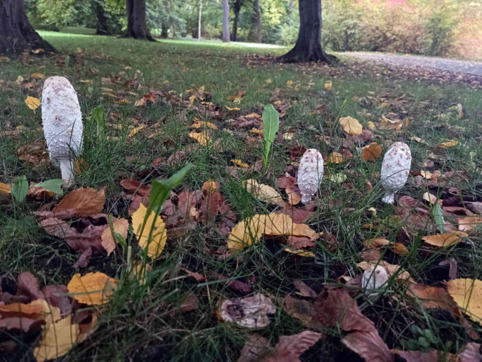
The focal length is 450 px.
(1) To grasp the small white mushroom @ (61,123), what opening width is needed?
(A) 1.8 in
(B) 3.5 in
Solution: (A)
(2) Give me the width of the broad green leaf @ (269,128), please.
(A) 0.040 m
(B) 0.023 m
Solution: (B)
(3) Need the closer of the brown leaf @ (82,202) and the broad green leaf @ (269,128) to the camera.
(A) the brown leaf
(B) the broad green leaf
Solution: (A)
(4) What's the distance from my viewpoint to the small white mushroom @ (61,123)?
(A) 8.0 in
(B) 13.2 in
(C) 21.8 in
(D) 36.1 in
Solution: (C)
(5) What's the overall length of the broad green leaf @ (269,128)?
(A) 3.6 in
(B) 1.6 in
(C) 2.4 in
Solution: (A)
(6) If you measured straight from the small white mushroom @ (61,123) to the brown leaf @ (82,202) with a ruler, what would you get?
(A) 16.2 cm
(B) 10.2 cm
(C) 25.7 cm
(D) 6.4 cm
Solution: (B)
